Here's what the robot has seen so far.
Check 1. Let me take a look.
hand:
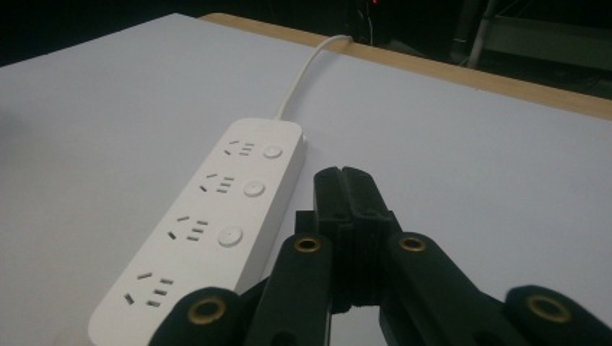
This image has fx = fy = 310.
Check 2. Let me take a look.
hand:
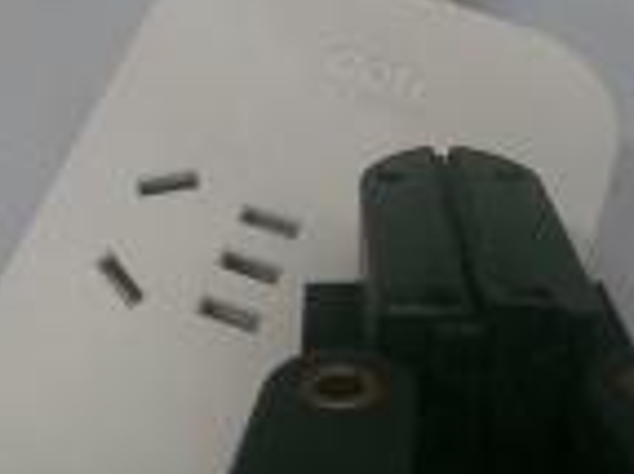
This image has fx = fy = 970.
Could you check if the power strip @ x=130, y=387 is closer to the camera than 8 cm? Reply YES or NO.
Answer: NO
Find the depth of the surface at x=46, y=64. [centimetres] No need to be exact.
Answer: 17 cm
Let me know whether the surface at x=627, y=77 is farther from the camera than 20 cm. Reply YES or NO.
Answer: NO
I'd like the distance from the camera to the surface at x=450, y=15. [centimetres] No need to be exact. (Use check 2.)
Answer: 14 cm
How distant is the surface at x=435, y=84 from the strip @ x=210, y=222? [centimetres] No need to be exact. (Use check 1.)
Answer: 34 cm
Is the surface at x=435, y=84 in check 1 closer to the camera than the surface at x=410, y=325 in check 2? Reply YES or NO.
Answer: NO
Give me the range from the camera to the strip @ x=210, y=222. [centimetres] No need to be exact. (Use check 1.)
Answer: 21 cm
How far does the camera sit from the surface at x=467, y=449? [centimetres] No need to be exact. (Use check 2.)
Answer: 8 cm
